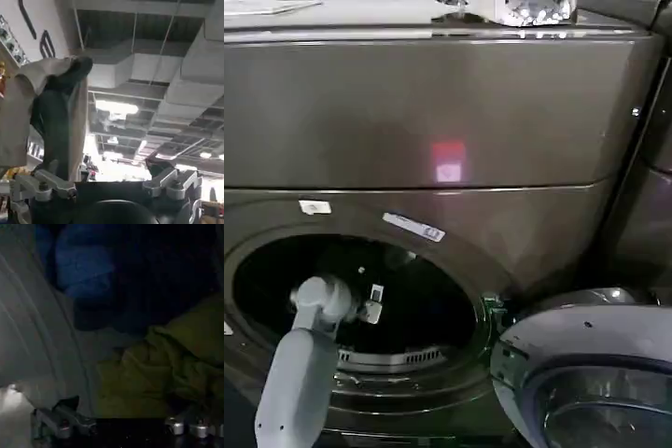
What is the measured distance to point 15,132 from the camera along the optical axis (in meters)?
0.34

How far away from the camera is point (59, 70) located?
414 mm

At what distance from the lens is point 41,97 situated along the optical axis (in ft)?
1.22

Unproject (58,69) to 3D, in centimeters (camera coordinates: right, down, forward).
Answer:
(-11.5, -9.0, 41.4)

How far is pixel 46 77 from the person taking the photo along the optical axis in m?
0.39

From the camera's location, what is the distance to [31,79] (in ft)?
1.19

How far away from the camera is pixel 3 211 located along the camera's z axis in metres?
1.05

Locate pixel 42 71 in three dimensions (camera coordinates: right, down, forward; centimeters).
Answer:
(-13.9, -8.1, 38.7)

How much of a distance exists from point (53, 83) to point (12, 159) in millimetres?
167

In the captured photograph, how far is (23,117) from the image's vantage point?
35.2 centimetres

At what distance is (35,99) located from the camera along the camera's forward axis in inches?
14.64

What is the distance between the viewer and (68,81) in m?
0.41

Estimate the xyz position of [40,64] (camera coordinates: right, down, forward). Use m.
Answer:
(-0.147, -0.097, 0.397)
